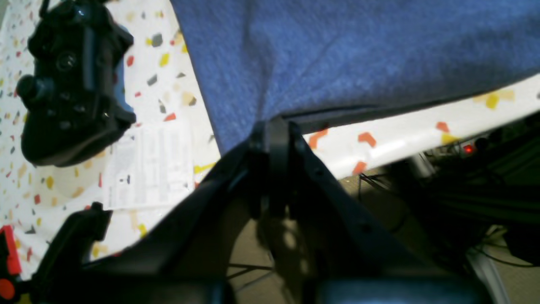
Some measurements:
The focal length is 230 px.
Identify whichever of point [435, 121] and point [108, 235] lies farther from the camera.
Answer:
Point [108, 235].
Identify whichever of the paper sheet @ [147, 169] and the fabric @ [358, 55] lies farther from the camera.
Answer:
The paper sheet.
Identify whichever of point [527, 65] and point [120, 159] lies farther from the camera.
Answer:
Point [120, 159].
